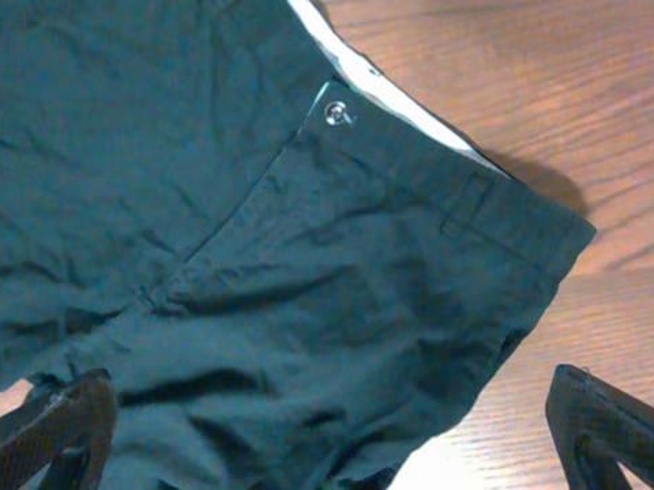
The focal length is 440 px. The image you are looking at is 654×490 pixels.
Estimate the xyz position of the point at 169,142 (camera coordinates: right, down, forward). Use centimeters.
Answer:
(-12.0, -7.9, 33.7)

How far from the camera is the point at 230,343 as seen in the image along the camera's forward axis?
1.111 ft

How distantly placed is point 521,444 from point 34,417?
33.0cm

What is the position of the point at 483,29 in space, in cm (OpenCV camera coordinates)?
(10.8, -15.0, 30.4)

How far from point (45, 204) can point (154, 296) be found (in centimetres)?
11.7

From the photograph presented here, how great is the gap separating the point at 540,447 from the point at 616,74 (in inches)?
10.45

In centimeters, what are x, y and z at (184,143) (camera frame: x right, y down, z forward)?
(-10.8, -7.7, 33.6)

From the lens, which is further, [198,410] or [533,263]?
[198,410]

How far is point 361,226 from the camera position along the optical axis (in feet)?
1.059

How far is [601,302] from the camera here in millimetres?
305

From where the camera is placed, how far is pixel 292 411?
33.1 cm

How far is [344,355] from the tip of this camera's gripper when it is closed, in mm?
237

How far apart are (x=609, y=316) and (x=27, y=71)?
0.475 m

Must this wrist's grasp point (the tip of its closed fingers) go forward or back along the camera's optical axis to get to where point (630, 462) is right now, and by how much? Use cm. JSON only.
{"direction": "back", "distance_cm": 2.6}

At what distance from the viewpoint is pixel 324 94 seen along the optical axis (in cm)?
32.0

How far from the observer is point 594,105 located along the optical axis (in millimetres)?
298

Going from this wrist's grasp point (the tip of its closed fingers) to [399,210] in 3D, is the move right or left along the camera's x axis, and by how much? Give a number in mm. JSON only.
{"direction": "right", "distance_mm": 53}

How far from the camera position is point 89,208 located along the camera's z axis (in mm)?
348

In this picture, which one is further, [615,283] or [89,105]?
[89,105]

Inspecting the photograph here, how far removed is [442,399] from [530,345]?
74mm

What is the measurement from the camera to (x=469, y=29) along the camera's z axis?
305mm

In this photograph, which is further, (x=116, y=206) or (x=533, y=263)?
(x=116, y=206)

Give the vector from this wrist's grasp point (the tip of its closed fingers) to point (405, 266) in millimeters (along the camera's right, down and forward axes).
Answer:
(57, -19, 225)

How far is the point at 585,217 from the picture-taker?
0.997 ft

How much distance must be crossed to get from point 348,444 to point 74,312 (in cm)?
24.0
